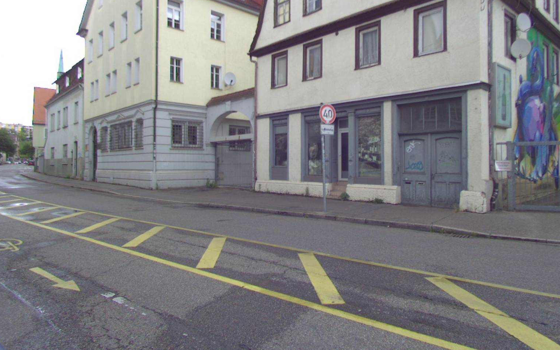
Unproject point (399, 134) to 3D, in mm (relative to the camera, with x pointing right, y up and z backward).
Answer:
(4086, 1332, -12487)

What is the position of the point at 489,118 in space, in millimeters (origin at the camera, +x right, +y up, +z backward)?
(6195, 1630, -10851)

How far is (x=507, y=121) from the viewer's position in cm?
1153

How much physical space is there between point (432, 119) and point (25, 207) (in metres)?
15.3

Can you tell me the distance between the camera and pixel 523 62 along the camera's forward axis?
42.4ft

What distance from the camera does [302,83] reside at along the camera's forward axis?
50.4 feet

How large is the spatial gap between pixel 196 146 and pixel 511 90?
15.3 metres

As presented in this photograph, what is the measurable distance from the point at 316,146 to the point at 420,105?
460 centimetres

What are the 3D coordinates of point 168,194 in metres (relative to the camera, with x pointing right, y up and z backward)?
(-5.33, -0.88, -17.46)

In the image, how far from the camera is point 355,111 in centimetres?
1360

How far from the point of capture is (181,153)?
20.0 m

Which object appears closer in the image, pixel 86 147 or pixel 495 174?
pixel 495 174

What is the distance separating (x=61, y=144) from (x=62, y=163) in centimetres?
170

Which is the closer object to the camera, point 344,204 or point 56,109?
point 344,204

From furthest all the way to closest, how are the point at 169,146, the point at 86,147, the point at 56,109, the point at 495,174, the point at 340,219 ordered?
the point at 56,109
the point at 86,147
the point at 169,146
the point at 495,174
the point at 340,219

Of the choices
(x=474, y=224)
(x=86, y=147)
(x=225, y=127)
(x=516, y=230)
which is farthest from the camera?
(x=86, y=147)

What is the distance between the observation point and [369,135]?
1342cm

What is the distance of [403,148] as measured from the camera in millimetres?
12486

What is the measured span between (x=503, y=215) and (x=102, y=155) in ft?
75.8

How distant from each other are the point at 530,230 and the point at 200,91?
1681cm

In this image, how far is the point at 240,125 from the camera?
74.1ft

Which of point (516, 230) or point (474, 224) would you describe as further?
point (474, 224)

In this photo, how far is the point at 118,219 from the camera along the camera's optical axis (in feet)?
31.4
